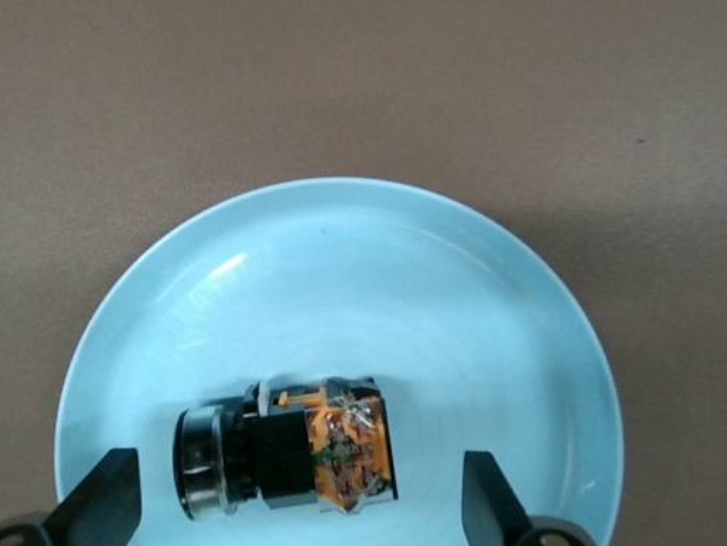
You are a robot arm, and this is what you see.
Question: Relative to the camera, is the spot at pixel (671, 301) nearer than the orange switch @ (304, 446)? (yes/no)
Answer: No.

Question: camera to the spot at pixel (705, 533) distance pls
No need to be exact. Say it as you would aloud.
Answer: Twenty-one centimetres.

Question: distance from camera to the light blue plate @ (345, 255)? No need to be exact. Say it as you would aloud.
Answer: Eighteen centimetres.

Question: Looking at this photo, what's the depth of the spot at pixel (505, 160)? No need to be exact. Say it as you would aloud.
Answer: Twenty centimetres.

